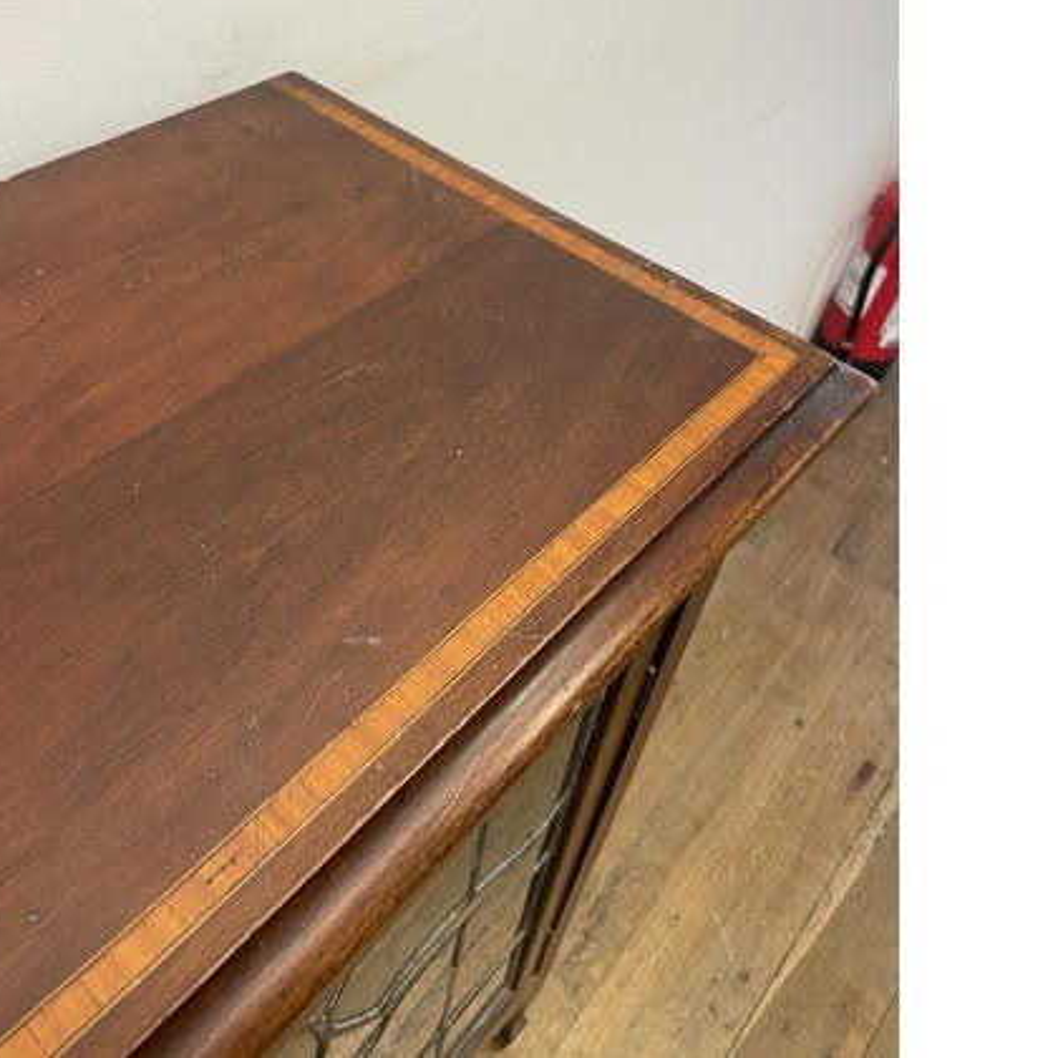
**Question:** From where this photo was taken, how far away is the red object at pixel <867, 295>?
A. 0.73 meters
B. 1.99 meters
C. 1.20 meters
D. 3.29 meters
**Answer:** D

